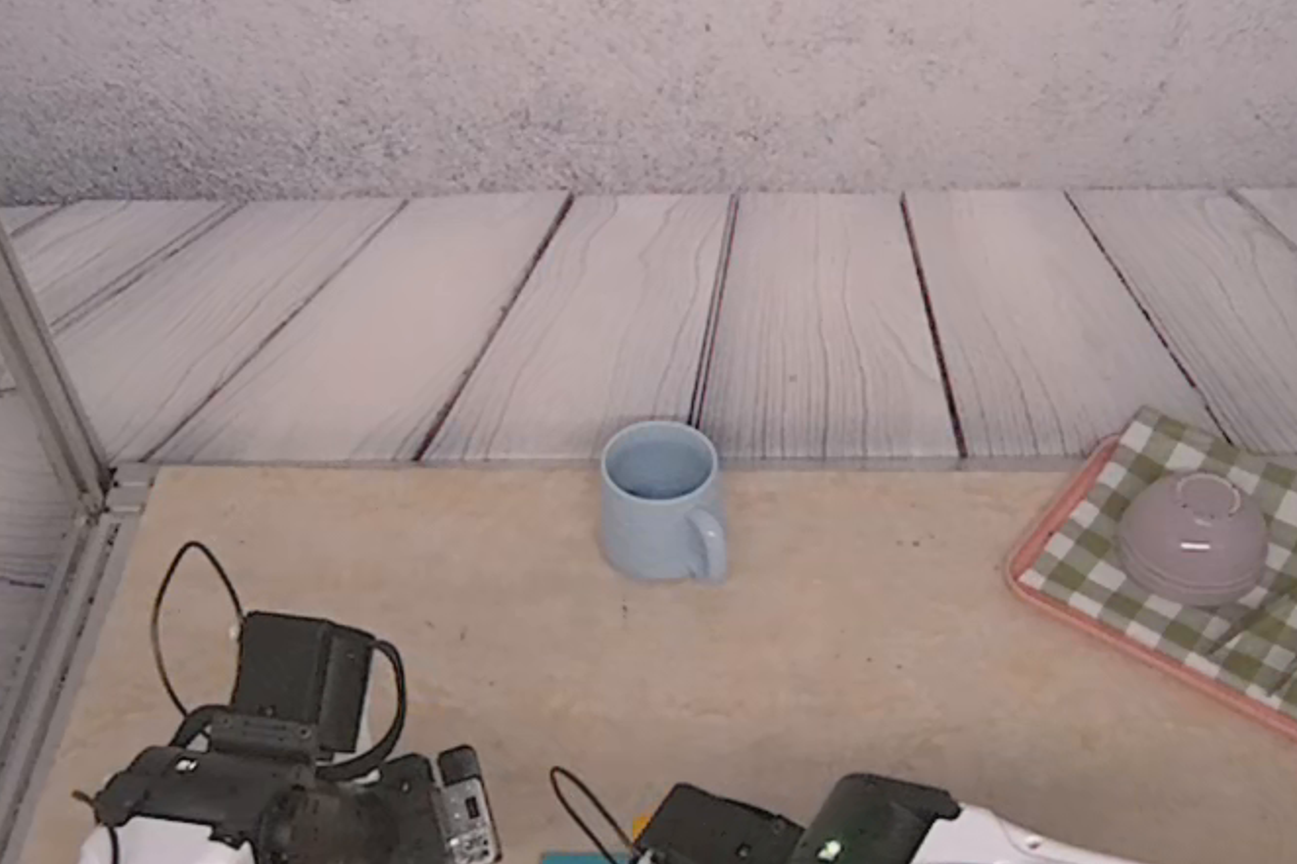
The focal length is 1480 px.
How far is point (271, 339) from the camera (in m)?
1.18
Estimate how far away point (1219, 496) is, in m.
1.13
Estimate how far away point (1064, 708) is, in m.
1.09
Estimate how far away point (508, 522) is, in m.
1.21
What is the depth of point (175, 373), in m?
1.20
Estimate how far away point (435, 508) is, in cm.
122.4
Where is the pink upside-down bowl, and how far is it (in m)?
(1190, 539), 1.125 m
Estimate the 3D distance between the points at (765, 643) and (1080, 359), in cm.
34.9
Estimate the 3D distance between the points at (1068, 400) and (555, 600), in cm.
45.6
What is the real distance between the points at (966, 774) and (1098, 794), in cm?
9.3
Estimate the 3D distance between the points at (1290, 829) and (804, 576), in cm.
39.3
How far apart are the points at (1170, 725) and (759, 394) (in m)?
0.42
